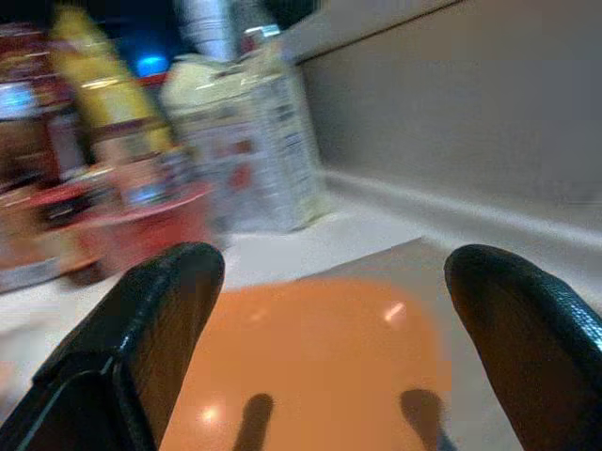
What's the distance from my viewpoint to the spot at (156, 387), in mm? approximately 66 mm
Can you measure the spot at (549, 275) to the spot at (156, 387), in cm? approximately 7.7 cm
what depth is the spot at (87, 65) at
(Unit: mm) approximately 426 mm
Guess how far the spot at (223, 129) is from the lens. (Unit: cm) approximately 41.9 cm
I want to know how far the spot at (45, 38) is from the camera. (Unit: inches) approximately 16.3 in
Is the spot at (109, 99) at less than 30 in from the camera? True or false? true
